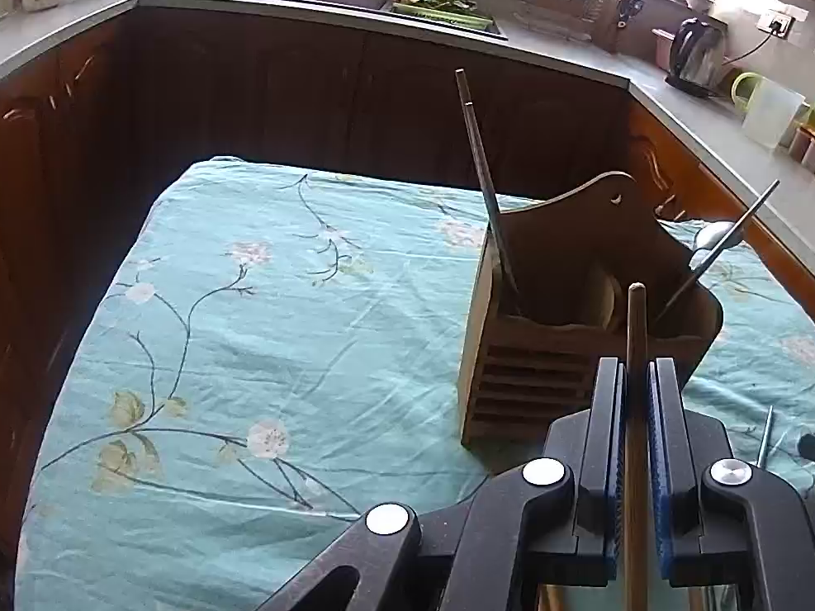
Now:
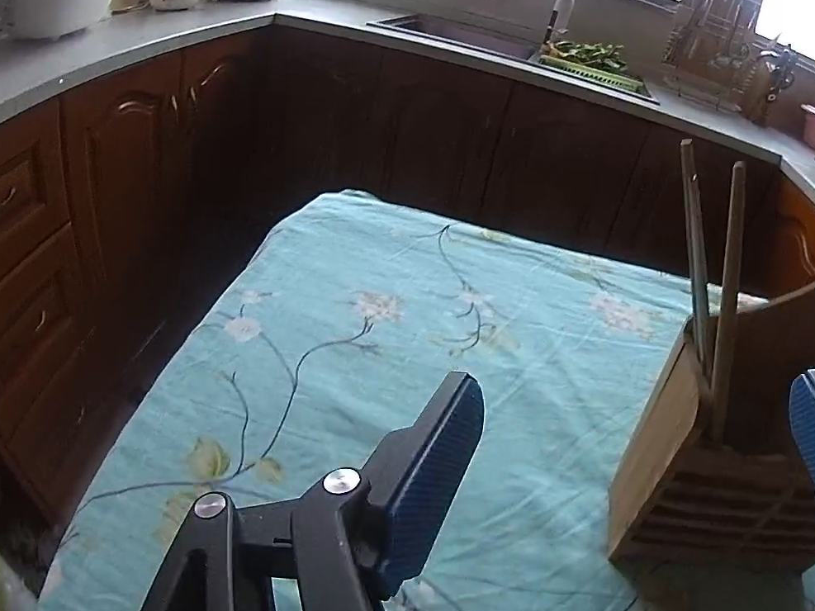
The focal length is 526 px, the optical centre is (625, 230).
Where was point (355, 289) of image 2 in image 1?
[230, 242]
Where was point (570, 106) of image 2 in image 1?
[422, 50]
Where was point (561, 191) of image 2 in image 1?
[419, 133]
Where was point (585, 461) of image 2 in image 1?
[435, 361]
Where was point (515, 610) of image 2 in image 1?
[385, 489]
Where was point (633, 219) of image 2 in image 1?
[491, 153]
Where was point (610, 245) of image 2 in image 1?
[471, 178]
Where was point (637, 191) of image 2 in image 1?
[492, 125]
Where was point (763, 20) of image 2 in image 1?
out of view
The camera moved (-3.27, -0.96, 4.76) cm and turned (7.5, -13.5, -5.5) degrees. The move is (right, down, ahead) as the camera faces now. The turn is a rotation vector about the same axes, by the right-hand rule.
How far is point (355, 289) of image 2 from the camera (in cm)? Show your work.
In image 1: (230, 242)
Lens distortion: too large to triangulate
Depth ≈ 30.1 cm
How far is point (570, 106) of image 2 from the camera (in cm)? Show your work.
In image 1: (422, 50)
Lens distortion: too large to triangulate
Depth ≈ 108.8 cm
